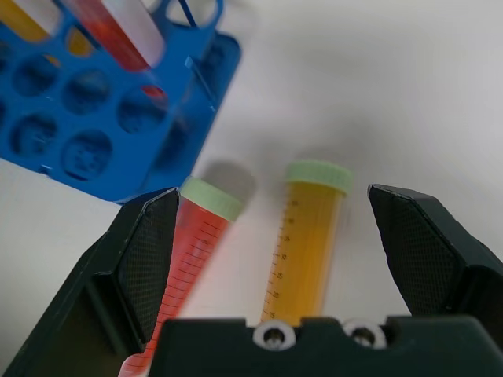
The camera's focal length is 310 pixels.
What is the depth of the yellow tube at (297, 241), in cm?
14.9
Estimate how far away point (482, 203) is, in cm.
16.4
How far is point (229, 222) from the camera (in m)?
0.172
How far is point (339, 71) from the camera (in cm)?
19.0
